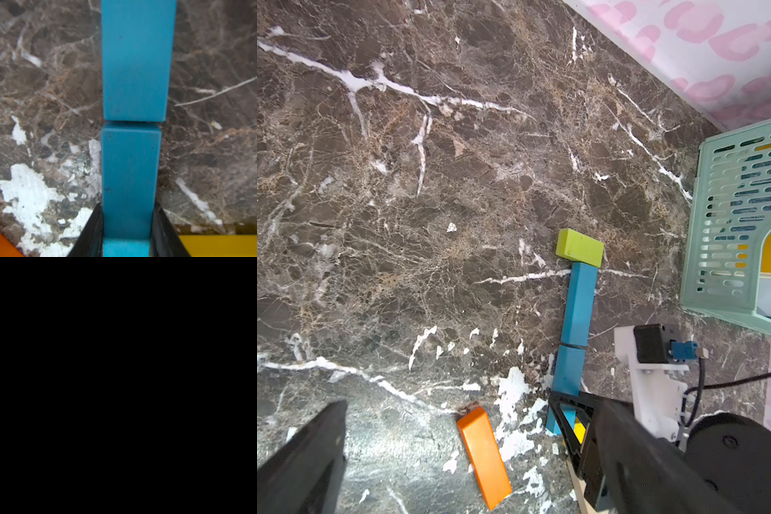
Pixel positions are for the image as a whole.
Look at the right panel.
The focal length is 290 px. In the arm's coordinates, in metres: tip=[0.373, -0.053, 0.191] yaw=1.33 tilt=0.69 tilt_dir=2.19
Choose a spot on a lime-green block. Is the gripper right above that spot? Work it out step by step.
Lime-green block: at (579, 249)
Going straight down, the gripper lands at: (376, 326)
Gap right in the image ≈ 0.223 m
Gap up in the image ≈ 0.069 m
Image right, in the arm's axes = (cos(yaw), sin(yaw)) = (cos(1.33), sin(1.33)) = (0.238, 0.971)
Image up, in the arm's axes = (-sin(yaw), cos(yaw)) = (-0.971, 0.238)
Move = gap right × image right + gap up × image up = 0.223 × (0.238, 0.971) + 0.069 × (-0.971, 0.238) = (-0.014, 0.233) m
Goal = tip + move = (0.373, -0.053) + (-0.014, 0.233) = (0.359, 0.180) m
Distance to move = √((-0.014)² + 0.233²) = 0.233 m
Lined up (within 0.02 m)? 0.233 ≥ 0.02, so no
